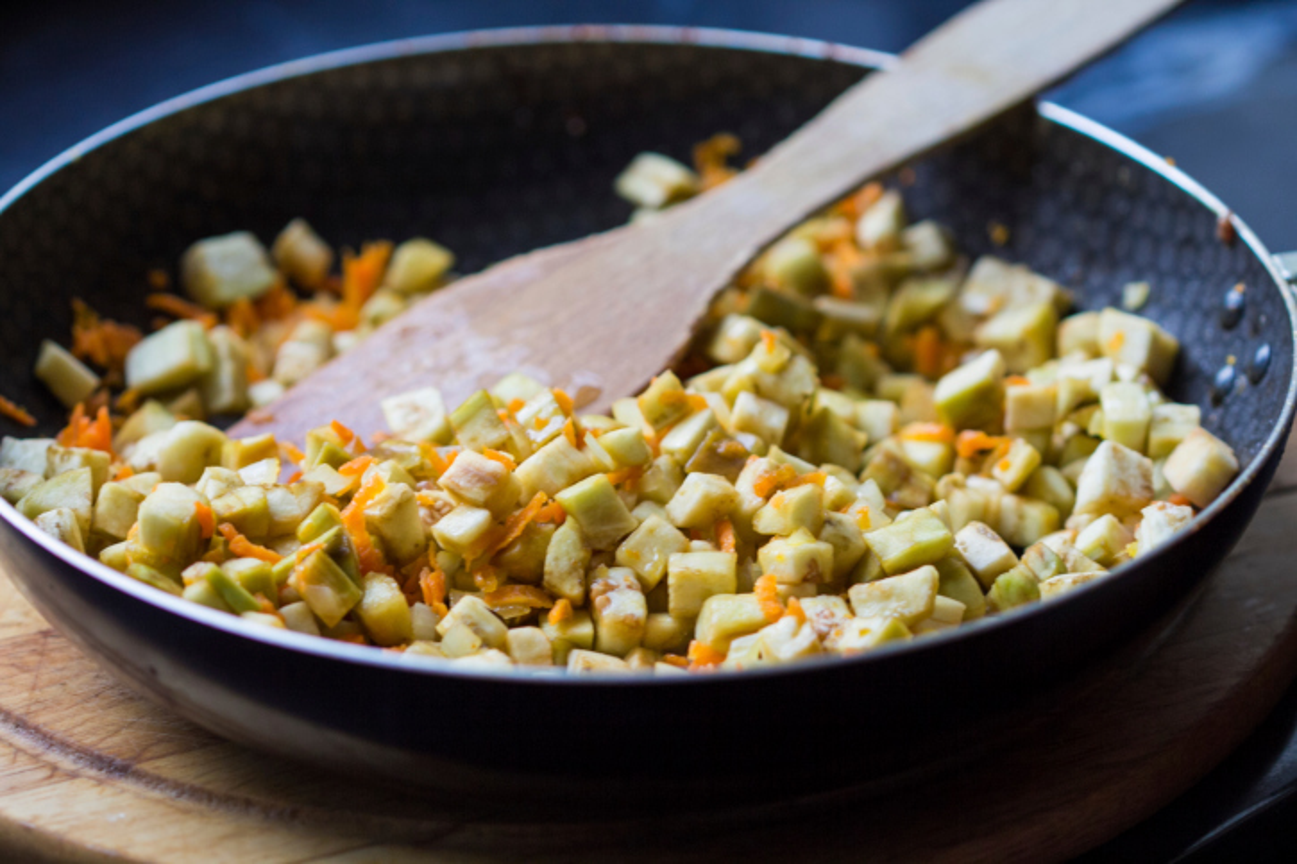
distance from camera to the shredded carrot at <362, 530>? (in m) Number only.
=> 0.355
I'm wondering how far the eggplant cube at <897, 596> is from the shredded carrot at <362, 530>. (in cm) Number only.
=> 11.1
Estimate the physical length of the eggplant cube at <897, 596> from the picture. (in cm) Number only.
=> 1.7
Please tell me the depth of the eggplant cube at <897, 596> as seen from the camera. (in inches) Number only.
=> 13.4
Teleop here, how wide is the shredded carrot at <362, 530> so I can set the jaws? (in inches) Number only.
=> 0.2
